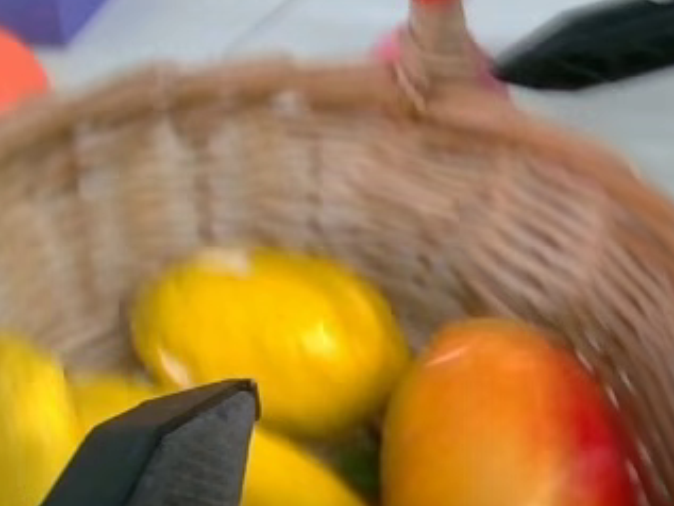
Question: What is the distance between the camera and the yellow lemon-shaped fruit @ (273, 330)?
[a] 9 inches
[b] 16 inches
[c] 28 inches
Answer: a

Question: What's the depth to point (183, 356)?
[a] 6 inches
[b] 9 inches
Answer: b

Question: Range to point (530, 156)?
[a] 8 inches
[b] 17 inches
[c] 4 inches
[d] 34 inches
Answer: a

Question: In this picture, how far from the camera is point (126, 217)?
[a] 43 inches
[b] 9 inches
[c] 20 inches
[d] 91 inches
Answer: b

